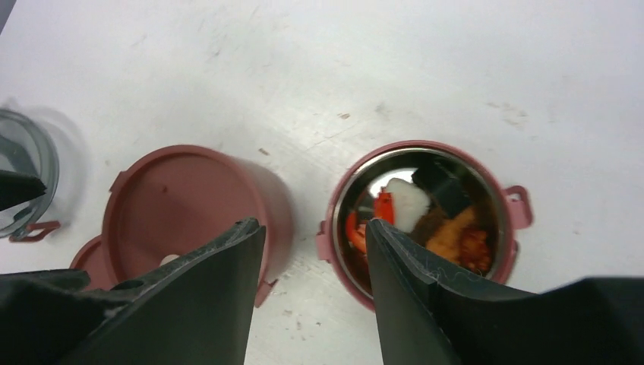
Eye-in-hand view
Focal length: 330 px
Query: How far are the pincers' tips from the food at (410, 197)?
[A] 0.084 meters [B] 0.162 meters
Result: B
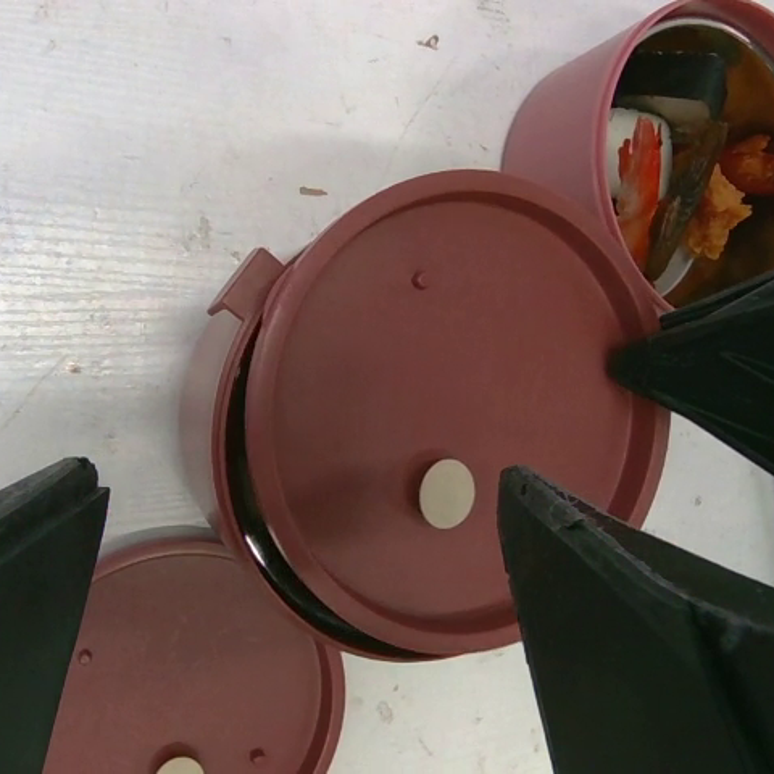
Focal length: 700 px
Query: How far are the pincers' tips from the food at (724, 210)?
[A] 0.155 meters [B] 0.961 meters [C] 0.523 meters [D] 0.284 meters
Result: D
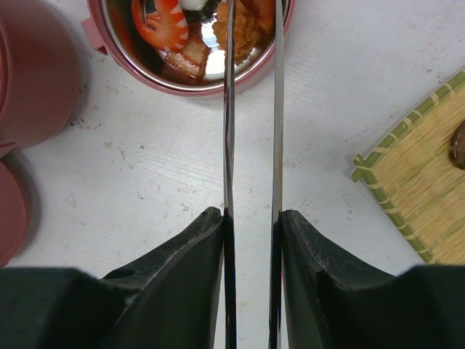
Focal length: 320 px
Query: How far are the pincers' tips from the lunch box at (41, 69)?
[A] 0.196 meters [B] 0.377 meters [C] 0.728 meters [D] 1.404 meters
Result: A
